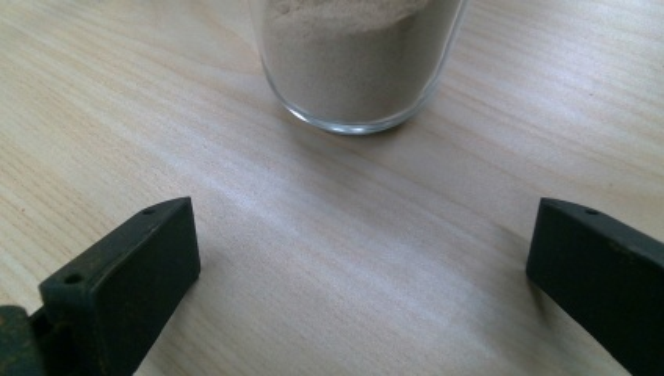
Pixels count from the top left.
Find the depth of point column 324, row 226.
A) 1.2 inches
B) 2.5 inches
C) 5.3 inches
C) 5.3 inches
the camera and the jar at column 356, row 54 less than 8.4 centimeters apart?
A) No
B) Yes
A) No
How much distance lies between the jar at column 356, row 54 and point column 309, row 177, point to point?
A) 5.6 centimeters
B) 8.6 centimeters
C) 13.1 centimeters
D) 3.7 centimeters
A) 5.6 centimeters
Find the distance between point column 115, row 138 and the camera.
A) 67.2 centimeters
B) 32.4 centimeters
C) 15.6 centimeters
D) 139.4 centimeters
C) 15.6 centimeters
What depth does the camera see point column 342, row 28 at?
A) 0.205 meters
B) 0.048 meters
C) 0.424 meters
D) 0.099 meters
D) 0.099 meters
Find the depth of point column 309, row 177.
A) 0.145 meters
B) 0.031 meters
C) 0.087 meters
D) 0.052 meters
A) 0.145 meters
